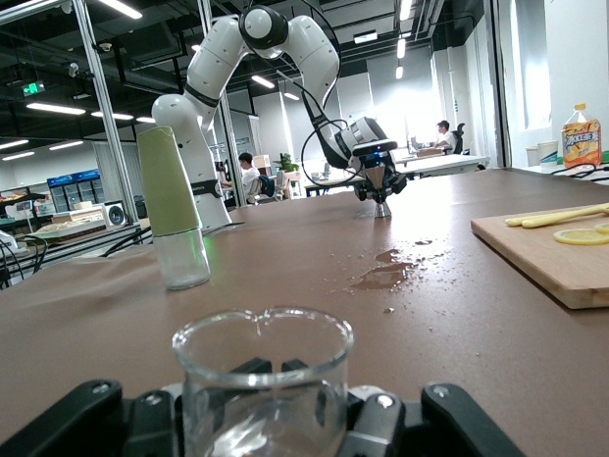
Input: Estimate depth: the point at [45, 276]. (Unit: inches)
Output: 30.7
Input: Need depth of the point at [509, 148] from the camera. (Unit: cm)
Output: 150.0
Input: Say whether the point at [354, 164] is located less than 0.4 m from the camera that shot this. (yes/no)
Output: No.
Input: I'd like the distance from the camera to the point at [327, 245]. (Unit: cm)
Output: 68.4
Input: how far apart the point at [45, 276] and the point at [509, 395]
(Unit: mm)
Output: 862
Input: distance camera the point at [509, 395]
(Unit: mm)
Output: 216
